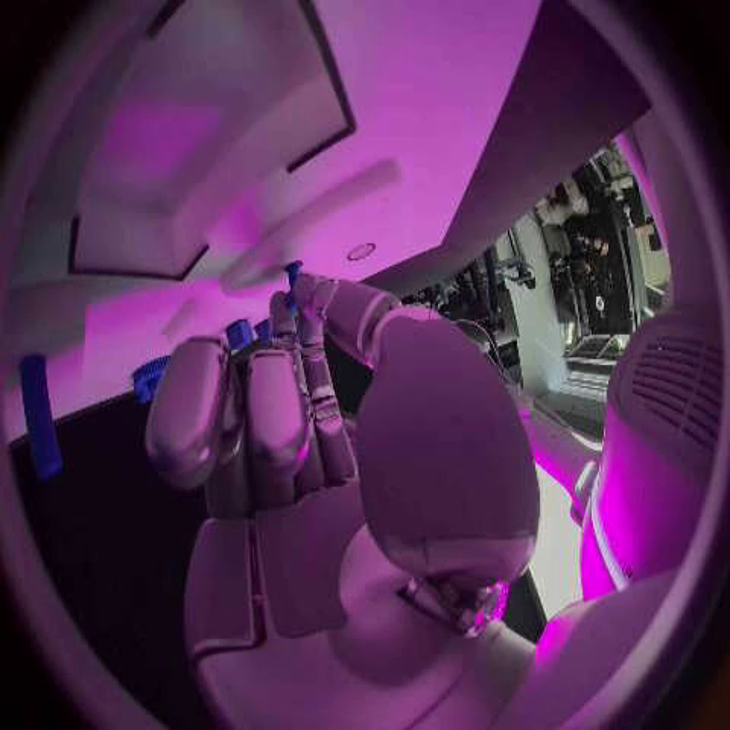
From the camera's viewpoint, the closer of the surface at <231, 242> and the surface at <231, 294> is the surface at <231, 242>.
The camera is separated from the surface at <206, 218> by 41 mm.
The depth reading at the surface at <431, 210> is 129 mm.
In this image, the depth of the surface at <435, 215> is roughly 139 mm.
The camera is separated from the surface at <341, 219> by 97 mm.
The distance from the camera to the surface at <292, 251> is 104 mm.
